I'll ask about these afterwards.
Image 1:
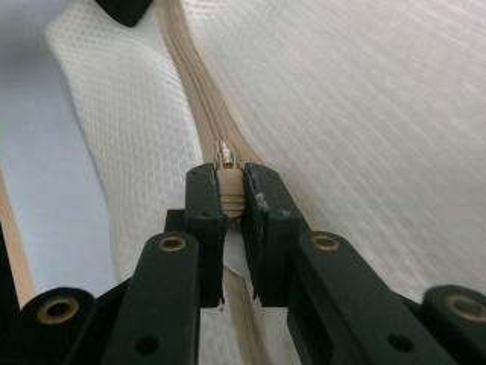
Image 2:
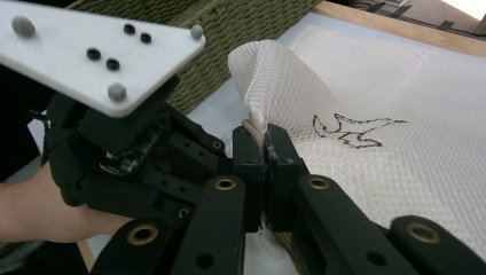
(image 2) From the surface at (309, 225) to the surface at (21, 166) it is 1.64 metres.
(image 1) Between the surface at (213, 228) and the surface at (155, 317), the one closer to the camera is the surface at (155, 317).
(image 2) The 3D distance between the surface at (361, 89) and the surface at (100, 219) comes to 0.31 metres.
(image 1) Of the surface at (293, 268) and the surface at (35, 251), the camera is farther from the surface at (35, 251).
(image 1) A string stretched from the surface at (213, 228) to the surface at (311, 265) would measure 0.02 metres.
